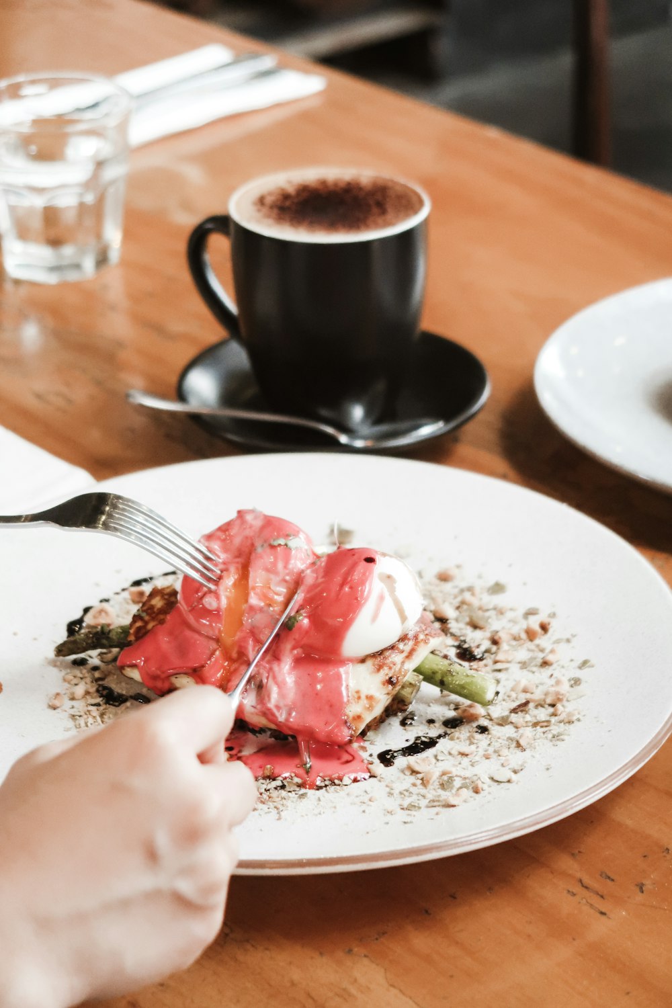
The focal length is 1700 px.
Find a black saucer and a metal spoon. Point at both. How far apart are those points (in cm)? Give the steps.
Black saucer: pixel (419, 399), depth ≈ 77.8 cm
Metal spoon: pixel (349, 439), depth ≈ 73.5 cm
Gap in the image plane ≈ 3.8 cm
Depth gap = 77.8 - 73.5 = 4.3 cm
Straight-line distance = √(gap in the image plane² + depth gap²) = √(3.8² + 4.3²) = 5.7 cm
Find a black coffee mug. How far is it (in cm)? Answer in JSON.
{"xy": [322, 290], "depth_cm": 71.5}
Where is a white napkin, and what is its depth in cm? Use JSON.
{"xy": [219, 104], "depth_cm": 109.1}
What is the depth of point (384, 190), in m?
0.759
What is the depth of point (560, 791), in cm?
53.4
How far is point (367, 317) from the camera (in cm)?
72.4
